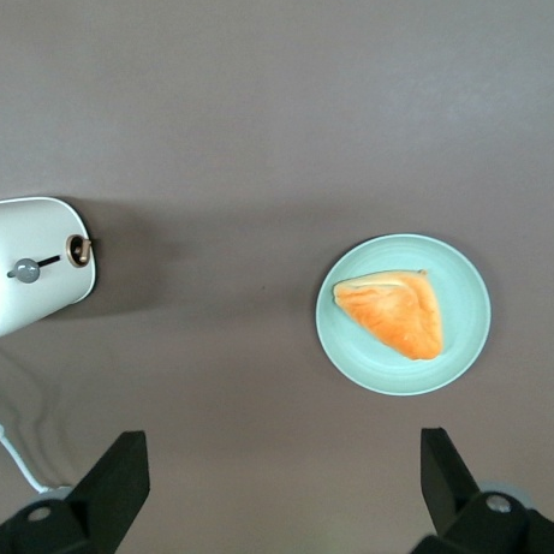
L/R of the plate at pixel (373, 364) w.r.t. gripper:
Right
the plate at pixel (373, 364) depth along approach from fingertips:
401 mm
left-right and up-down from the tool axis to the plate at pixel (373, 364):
Right by 75 mm, then down by 119 mm
